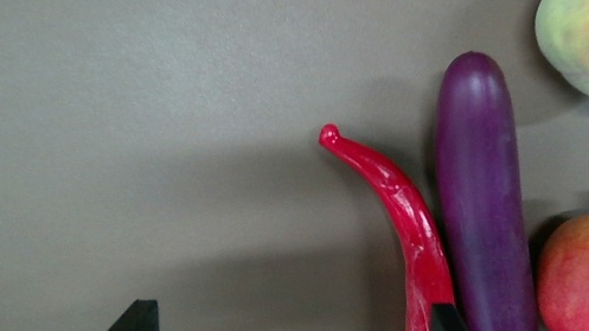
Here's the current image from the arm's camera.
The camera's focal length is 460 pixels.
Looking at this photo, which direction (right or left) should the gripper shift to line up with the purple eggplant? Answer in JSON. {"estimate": "right"}
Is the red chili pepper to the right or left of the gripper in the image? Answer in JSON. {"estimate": "right"}
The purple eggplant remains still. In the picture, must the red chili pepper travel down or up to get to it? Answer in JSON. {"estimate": "up"}
